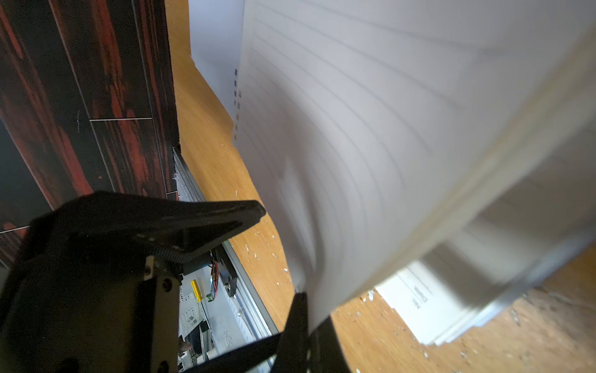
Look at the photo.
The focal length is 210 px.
Query: Could you estimate how far the spot at column 322, row 30 is from the camera in cm? Digits only.
Result: 9.4
Query: Find which of the spot at column 216, row 334 and the spot at column 472, row 338 lies farther from the camera.
Result: spot at column 216, row 334
Query: Distance of the spot at column 109, row 16 relative to the spot at column 322, row 30 in cm? Digits only.
Result: 52.0
Query: does the spot at column 109, row 16 sit further than 20cm away from the lens
True or false?
Result: True
